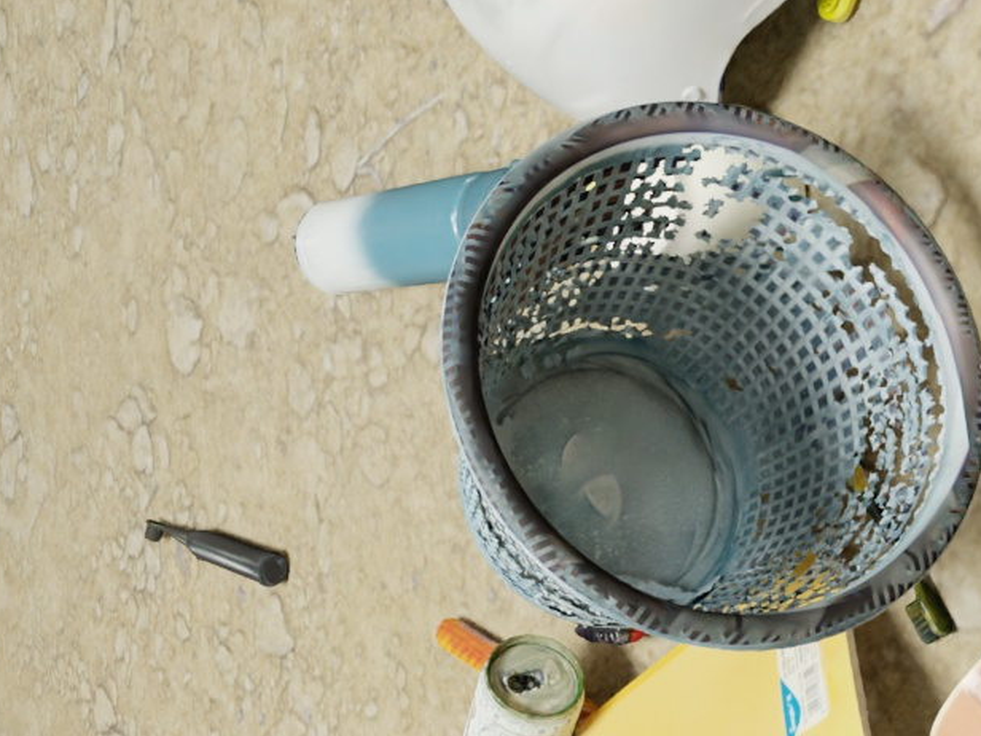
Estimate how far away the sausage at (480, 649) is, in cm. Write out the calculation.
Opposite edges: (438, 623), (589, 717)
Real size parallel to the image plane ~ 10.7 cm
Apparent size = sqrt((589 - 438)**2 + (717 - 623)**2) = 178 px
Focal length ~ 1460 px
Depth = focal length * real size / apparent size = 1460 * 10.7 / 178 = 87.8 cm
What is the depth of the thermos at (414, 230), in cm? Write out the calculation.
Opposite edges: (299, 222), (500, 181)
Real size parallel to the image plane ~ 12.6 cm
Apparent size = sqrt((500 - 299)**2 + (222 - 181)**2) = 205 px
Depth = focal length * real size / apparent size = 1460 * 12.6 / 205 = 89.7 cm
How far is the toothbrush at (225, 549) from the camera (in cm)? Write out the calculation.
Opposite edges: (144, 525), (290, 574)
Real size parallel to the image plane ~ 12.1 cm
Apparent size = sqrt((290 - 144)**2 + (574 - 525)**2) = 154 px
Depth = focal length * real size / apparent size = 1460 * 12.1 / 154 = 114.7 cm
